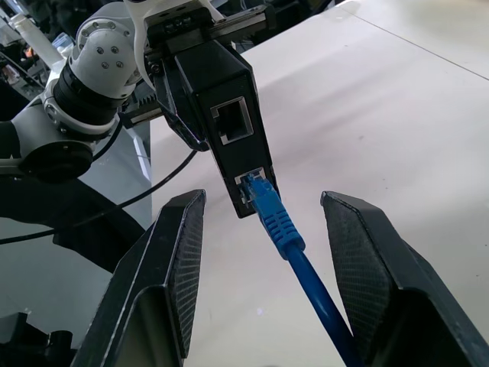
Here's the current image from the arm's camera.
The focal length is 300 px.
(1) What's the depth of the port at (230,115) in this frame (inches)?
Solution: ~4.3 in
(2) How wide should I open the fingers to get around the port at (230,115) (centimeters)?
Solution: ~1.2 cm
